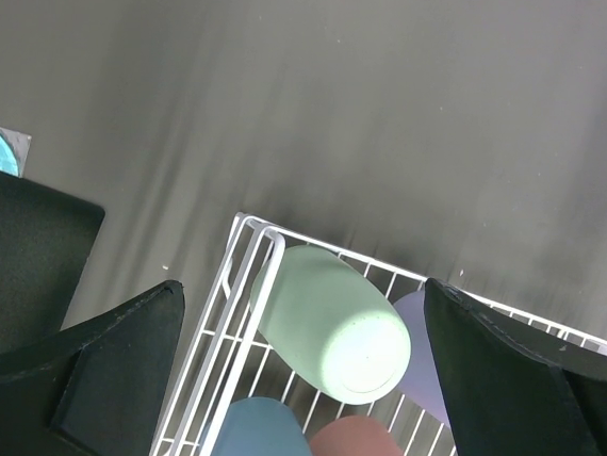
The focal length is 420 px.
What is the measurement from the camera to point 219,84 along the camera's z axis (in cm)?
31.1

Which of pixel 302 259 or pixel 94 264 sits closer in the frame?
pixel 302 259

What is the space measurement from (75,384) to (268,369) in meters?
0.29

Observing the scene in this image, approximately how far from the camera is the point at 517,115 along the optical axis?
401 mm

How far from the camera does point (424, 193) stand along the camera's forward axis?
381 mm

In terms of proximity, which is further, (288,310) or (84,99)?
(84,99)

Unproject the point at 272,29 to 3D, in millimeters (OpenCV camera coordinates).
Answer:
(-24, -151, 317)

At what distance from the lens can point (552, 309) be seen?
45.4 centimetres

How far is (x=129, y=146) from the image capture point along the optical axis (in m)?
0.30

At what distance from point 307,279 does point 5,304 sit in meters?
0.21

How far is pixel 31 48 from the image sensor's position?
0.885ft

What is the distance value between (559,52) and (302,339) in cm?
38.6

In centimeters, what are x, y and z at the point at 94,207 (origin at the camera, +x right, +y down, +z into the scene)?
(-14.9, -1.5, 29.3)

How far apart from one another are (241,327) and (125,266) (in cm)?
10.3

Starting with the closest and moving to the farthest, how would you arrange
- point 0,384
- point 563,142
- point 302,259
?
point 0,384 → point 302,259 → point 563,142

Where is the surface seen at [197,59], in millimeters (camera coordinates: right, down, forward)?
(-77, -123, 303)

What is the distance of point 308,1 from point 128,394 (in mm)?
312

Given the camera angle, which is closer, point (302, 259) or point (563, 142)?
point (302, 259)

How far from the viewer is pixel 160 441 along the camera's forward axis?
0.33 m

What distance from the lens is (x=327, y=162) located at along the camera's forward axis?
347 mm

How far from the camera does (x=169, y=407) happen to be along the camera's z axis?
33.0 cm

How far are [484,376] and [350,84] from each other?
0.949ft

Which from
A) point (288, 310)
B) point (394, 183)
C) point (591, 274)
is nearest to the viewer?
point (288, 310)
